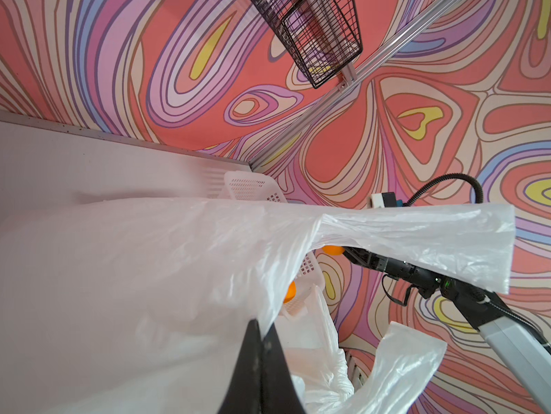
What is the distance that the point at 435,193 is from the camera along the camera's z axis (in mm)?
685

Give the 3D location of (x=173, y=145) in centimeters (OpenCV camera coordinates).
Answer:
(-28.7, -16.3, 62.4)

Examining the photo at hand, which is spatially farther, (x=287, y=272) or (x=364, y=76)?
(x=364, y=76)

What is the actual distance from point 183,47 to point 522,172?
815 mm

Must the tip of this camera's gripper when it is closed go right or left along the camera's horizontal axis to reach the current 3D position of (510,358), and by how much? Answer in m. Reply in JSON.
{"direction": "right", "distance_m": 0.378}

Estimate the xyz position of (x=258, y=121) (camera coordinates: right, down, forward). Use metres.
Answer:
(-0.059, -0.260, 0.744)

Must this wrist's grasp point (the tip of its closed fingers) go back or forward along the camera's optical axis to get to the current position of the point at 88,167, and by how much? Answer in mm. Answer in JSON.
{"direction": "forward", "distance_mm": 292}

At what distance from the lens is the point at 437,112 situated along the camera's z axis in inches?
26.81

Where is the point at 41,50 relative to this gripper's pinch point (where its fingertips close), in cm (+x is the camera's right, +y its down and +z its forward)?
(-33.6, -26.4, 21.2)

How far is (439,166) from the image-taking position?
0.679 metres

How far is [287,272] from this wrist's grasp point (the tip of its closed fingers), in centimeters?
3.6

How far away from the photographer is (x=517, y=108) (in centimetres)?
60.8

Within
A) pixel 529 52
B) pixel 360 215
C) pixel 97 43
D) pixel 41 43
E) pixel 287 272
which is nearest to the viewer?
pixel 287 272

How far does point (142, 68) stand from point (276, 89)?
360 mm

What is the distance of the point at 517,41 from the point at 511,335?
0.646m

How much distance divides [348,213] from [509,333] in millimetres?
433

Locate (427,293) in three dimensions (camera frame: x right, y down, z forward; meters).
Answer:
(0.286, 0.153, 0.466)

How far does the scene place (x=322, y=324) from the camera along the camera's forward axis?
1.338ft

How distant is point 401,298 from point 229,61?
30.30 inches

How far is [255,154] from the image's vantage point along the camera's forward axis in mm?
910

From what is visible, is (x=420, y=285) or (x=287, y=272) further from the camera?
(x=420, y=285)

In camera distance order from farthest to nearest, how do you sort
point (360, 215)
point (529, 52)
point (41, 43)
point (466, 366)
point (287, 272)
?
point (466, 366) > point (529, 52) > point (41, 43) > point (360, 215) > point (287, 272)

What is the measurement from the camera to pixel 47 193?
0.319 meters

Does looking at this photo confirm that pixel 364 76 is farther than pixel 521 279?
Yes

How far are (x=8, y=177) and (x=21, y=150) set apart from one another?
2.02 inches

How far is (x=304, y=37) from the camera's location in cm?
54.2

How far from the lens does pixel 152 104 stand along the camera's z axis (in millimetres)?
484
